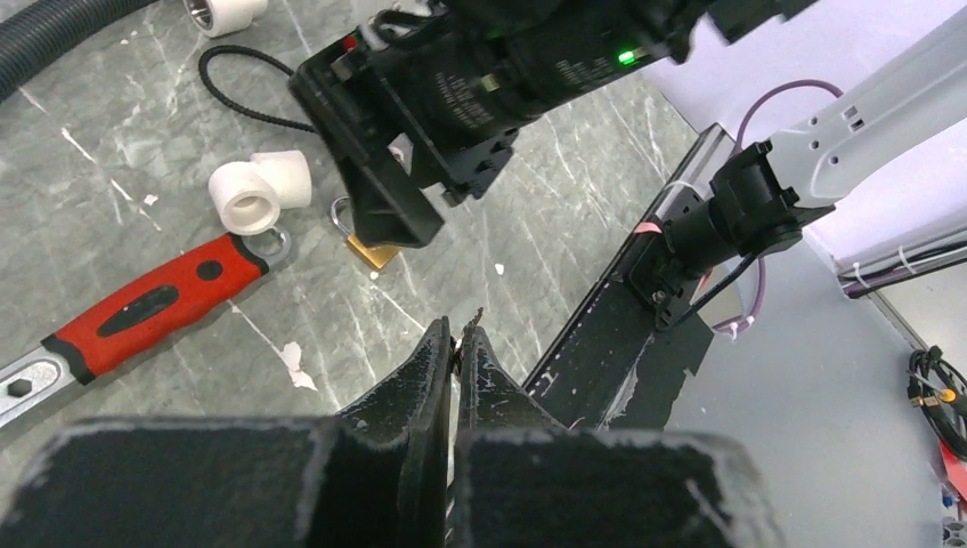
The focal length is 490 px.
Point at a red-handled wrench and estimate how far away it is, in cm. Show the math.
Location: (176, 293)
Edge pixels: (121, 289), (152, 345)
Span in pixels = sqrt((152 - 121)^2 + (345 - 289)^2) = 64 px
True span: about 3.4 cm
Distance = focal length * true span / span in pixels = 490 * 3.4 / 64 = 26.0 cm
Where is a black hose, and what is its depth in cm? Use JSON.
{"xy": [55, 23], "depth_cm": 29.1}
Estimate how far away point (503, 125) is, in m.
0.225
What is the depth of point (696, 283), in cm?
51.2
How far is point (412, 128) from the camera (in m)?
0.228
